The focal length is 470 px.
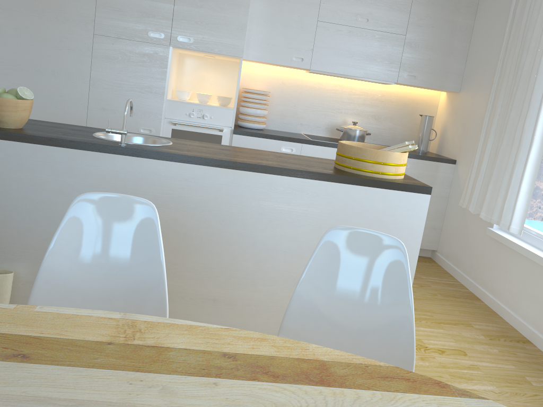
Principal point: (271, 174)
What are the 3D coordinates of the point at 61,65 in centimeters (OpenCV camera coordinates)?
(-168, -87, 377)

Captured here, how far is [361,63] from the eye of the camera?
13.7 ft

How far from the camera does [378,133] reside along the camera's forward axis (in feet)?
15.4

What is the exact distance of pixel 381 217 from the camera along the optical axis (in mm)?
2319

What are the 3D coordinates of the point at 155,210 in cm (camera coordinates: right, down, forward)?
(-37, 12, 151)

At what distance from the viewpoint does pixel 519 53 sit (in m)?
3.33

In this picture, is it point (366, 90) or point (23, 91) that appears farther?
point (366, 90)

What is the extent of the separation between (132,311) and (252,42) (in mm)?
3025

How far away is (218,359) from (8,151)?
1.63m

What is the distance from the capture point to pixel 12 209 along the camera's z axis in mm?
2158

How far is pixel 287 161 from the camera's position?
2.48 metres

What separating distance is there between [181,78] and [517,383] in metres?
3.52

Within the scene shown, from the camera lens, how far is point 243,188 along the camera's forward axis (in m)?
2.23

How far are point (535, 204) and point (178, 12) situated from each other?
3.02m

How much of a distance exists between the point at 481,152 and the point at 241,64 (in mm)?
2047

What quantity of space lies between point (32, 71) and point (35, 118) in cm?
38

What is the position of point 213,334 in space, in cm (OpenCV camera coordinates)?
(-13, 37, 107)

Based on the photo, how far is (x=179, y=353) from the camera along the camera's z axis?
3.20ft

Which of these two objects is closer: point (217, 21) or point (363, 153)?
point (363, 153)

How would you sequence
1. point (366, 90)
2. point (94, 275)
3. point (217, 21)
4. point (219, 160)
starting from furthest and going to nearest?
point (366, 90)
point (217, 21)
point (219, 160)
point (94, 275)

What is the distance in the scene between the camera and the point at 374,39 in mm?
4136

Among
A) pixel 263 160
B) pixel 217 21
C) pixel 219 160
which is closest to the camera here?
pixel 219 160

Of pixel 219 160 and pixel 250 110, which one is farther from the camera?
pixel 250 110
